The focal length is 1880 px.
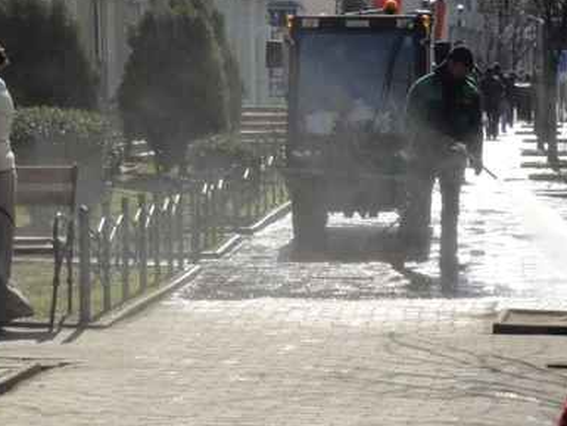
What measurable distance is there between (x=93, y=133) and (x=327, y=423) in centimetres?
1238

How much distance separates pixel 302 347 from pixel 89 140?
9700 mm

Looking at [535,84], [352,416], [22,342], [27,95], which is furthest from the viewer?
[535,84]

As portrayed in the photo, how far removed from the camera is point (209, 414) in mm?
8646

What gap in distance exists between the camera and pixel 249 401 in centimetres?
899

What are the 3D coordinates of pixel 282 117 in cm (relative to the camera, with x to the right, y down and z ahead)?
(-3, -215, 4215)

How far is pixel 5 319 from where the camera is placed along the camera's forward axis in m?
11.2

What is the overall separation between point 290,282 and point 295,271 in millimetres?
894

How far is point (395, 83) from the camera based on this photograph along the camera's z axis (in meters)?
19.5

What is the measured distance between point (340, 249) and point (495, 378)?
855cm

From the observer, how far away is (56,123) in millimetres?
20094

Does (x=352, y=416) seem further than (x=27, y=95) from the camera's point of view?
No

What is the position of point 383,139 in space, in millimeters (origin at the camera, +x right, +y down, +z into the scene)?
(1026, -755, 19304)

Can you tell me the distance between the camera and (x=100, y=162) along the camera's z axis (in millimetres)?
20594

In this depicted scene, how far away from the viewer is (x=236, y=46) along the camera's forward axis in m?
52.5

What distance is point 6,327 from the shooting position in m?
11.7

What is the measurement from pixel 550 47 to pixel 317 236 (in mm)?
21215

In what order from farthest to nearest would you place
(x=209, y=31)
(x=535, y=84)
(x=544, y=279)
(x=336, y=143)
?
1. (x=535, y=84)
2. (x=209, y=31)
3. (x=336, y=143)
4. (x=544, y=279)

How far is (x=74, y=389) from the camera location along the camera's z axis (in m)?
9.38

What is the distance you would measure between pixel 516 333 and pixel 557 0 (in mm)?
25649

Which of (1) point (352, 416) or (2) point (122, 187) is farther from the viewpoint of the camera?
(2) point (122, 187)

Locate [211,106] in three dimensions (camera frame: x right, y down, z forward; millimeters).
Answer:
(-1120, -1645, 29152)

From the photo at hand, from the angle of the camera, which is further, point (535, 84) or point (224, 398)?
point (535, 84)
